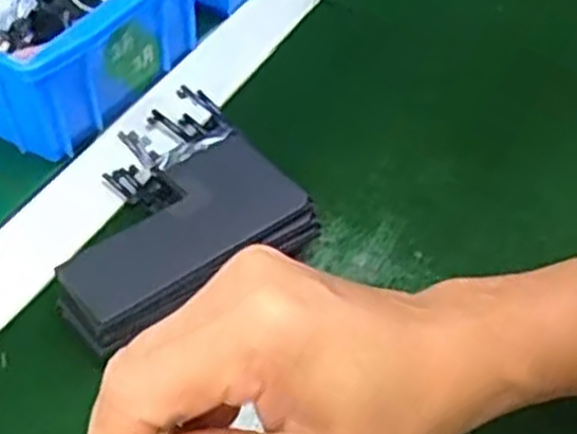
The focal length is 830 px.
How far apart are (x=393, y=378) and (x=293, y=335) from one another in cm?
3.1

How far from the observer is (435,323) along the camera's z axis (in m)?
0.242

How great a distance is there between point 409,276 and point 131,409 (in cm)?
18.6

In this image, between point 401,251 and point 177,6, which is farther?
point 177,6

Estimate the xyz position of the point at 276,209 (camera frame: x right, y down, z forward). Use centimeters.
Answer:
(-0.5, -0.3, 36.3)

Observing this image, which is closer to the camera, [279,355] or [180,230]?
[279,355]

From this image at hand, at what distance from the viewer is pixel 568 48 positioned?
1.585ft

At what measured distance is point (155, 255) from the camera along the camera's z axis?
34.4 cm

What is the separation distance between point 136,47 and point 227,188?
11.6 cm

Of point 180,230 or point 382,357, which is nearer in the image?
point 382,357

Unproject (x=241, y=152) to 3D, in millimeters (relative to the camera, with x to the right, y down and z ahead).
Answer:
(-21, -29, 388)

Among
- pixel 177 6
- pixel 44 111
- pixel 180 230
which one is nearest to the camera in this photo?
pixel 180 230

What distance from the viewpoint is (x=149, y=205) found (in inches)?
15.47

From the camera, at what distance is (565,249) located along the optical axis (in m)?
0.386

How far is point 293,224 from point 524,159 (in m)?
0.143

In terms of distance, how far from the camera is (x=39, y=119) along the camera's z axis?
1.318ft

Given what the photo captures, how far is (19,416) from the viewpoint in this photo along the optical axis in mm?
316

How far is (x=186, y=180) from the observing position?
379 millimetres

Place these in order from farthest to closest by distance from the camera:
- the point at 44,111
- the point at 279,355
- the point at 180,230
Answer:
the point at 44,111 → the point at 180,230 → the point at 279,355

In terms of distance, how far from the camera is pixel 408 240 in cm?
38.2

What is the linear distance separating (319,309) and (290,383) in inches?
0.84

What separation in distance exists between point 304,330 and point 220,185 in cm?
17.0

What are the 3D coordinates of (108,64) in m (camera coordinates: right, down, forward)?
(-0.090, -0.075, 0.430)
